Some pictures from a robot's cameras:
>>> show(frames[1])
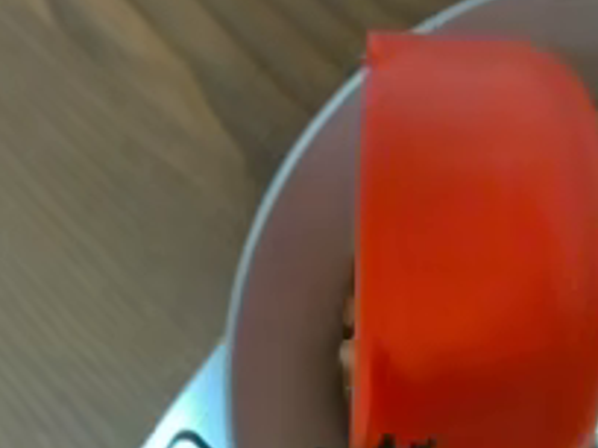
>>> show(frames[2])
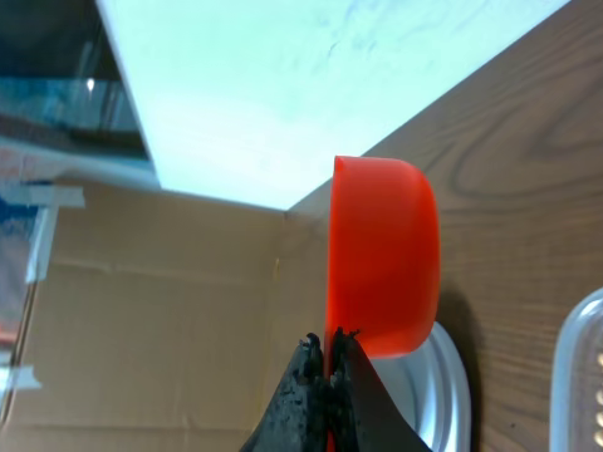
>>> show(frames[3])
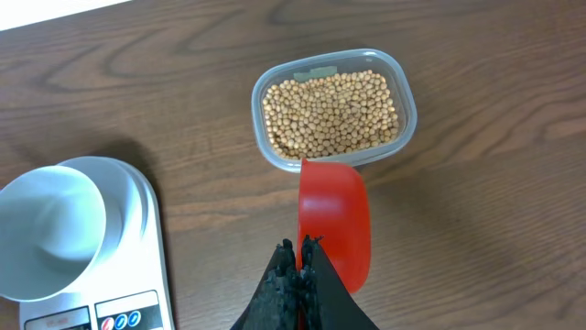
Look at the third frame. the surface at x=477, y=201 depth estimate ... 33.5 centimetres
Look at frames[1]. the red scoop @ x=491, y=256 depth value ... 10.3 centimetres
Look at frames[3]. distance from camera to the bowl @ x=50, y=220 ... 31.0 centimetres
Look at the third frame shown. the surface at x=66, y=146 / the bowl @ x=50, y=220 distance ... 11.3 centimetres
